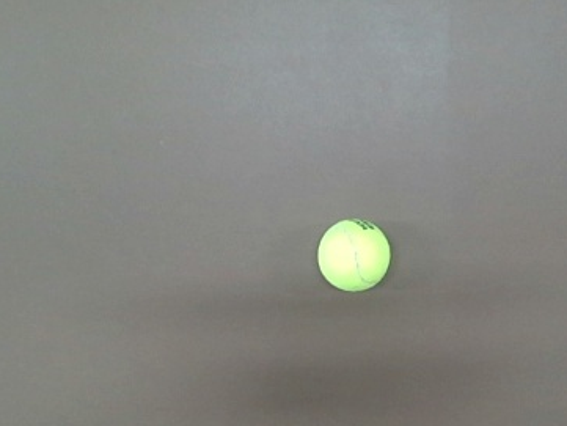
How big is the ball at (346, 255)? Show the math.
Real span ≈ 6.8 cm
Edges: (316, 255), (391, 255)
Span in the image = 391 − 316 = 75 px
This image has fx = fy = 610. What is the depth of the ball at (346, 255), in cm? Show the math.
Depth = focal length × real span / span in the image = 610 × 6.8 / 75 = 55.3 cm
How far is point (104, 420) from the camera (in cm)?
63.2
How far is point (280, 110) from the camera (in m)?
0.562
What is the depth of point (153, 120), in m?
0.567
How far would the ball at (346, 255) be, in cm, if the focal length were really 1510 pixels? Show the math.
Depth = focal length × real span / span in the image = 1510 × 6.8 / 75 = 136.9 cm
